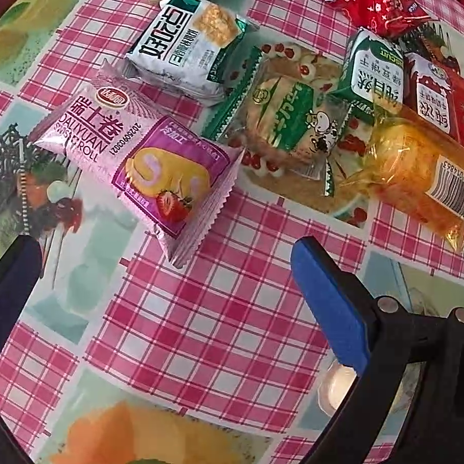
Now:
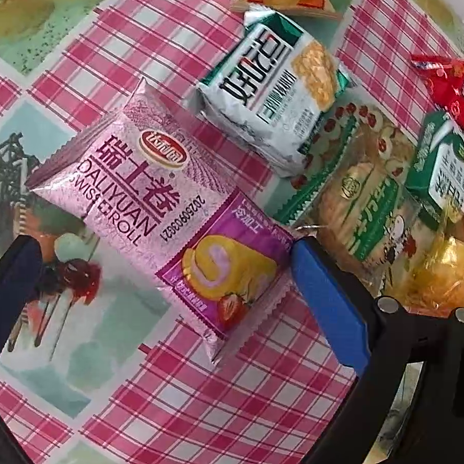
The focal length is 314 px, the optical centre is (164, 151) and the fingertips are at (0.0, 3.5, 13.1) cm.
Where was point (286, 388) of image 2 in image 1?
[263, 289]
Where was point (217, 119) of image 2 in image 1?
[147, 76]
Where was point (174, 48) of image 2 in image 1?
[115, 42]
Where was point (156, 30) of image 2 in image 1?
[101, 34]
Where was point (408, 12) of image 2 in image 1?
out of view
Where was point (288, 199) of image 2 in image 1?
[213, 118]
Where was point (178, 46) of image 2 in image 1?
[118, 40]
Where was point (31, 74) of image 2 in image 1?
[18, 84]
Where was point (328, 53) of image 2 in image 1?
[229, 11]
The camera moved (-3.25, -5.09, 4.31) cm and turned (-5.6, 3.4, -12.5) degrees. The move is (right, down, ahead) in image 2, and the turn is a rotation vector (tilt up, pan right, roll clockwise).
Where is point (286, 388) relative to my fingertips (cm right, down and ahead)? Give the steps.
Same point in image 1: (263, 289)
Lens distortion: too large to triangulate
Estimated depth ≈ 11.4 cm
Right of the camera ≈ 6.0 cm
Down from the camera ≈ 11.7 cm
Offset = (right, down, depth) - fingertips = (6.0, 11.7, 11.4) - (0.0, 3.5, 13.1) = (6.0, 8.2, -1.7) cm
Between the fingers? no
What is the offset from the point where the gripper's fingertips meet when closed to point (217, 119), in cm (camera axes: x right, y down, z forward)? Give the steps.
Same point in image 1: (147, 76)
Lens distortion: small
Without the rotation = (147, 76) rotated by (5.6, -3.4, 12.5) degrees = (148, 39)
Shift in y = 39 - 119 = -80 px
Pixels from centre = 39 - 151 = -112 px
Depth = (focal length * move down - pixels from centre * move ahead) / shift = (314 * (-5.09) - (-112) * 4.31) / (-80) = (-1598.26 - (-482.72)) / (-80) = -1115.54 / (-80) = 13.9 cm
Right of the camera = (x - centre x) * depth / focal length = (217 - 164) * 13.9 / 314 = 2.3 cm
Down from the camera = (y - centre y) * depth / focal length = (119 - 151) * 13.9 / 314 = -1.4 cm
Offset = (right, down, depth) - fingertips = (2.3, -1.4, 13.9) - (0.0, 3.5, 13.1) = (2.3, -4.9, 0.8) cm
Between the fingers? no
